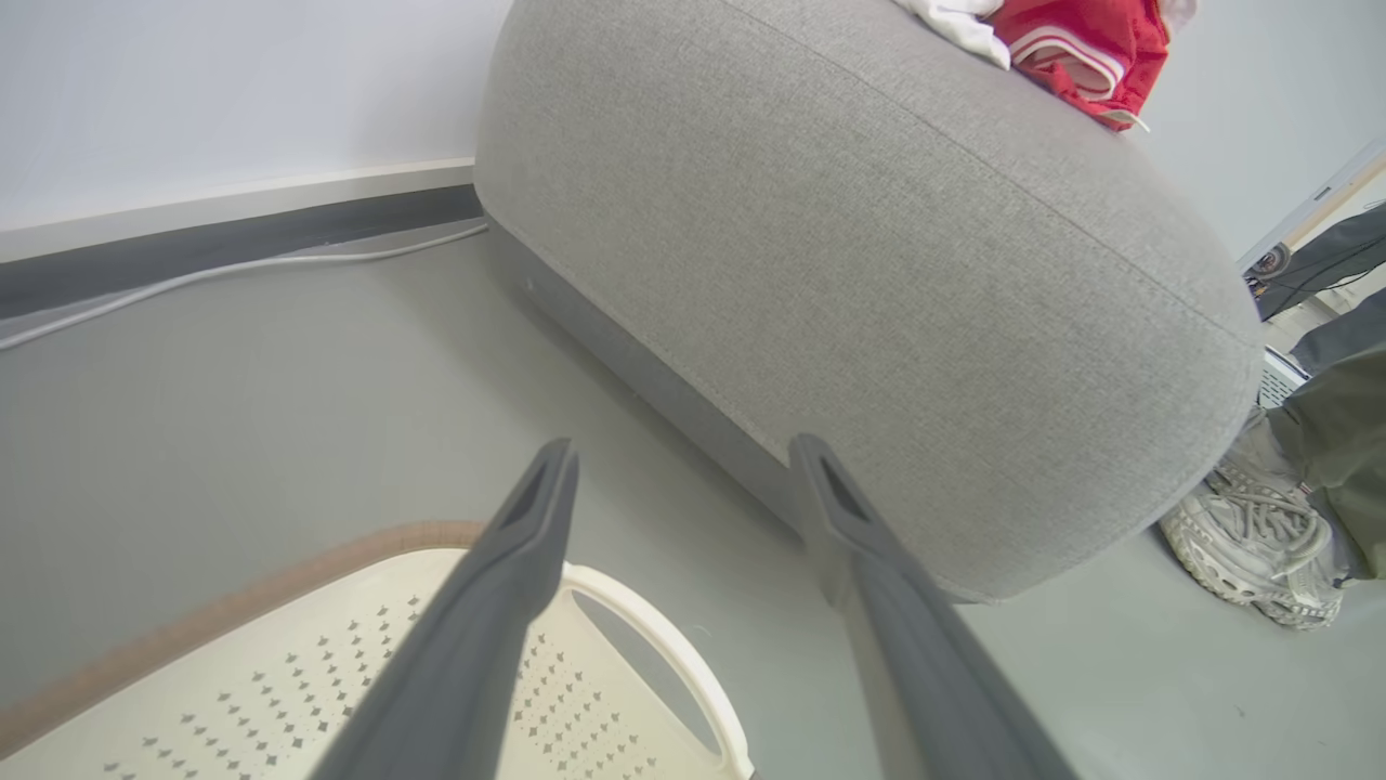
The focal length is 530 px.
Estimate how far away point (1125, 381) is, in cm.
26.5
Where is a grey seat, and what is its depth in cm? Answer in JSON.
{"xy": [867, 239], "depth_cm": 30.0}
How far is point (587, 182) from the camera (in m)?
0.39
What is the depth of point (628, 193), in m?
0.37
